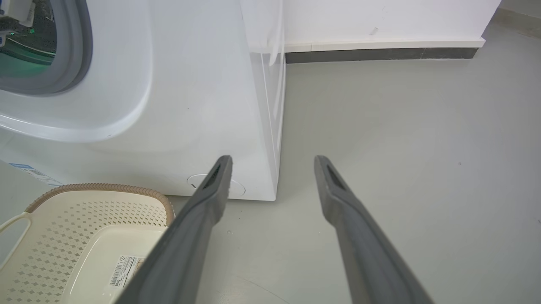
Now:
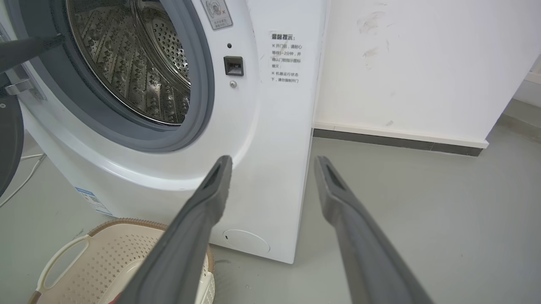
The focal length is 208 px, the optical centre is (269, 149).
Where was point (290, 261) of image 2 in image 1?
[272, 198]
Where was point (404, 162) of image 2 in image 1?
[393, 75]
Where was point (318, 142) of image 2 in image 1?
[293, 69]
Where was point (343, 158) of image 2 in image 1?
[324, 81]
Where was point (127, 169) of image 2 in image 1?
[43, 124]
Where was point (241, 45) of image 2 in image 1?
out of view
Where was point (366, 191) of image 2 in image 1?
[352, 112]
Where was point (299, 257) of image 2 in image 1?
[282, 191]
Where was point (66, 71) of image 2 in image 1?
out of view
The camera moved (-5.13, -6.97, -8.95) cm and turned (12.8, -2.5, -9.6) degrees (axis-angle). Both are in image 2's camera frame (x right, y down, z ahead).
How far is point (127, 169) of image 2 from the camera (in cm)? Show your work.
Match in image 1: (43, 124)
Lens distortion: too large to triangulate
Depth ~ 44.4 cm
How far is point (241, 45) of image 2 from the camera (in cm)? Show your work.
Match in image 1: out of view, so can't triangulate
Depth ~ 23.1 cm
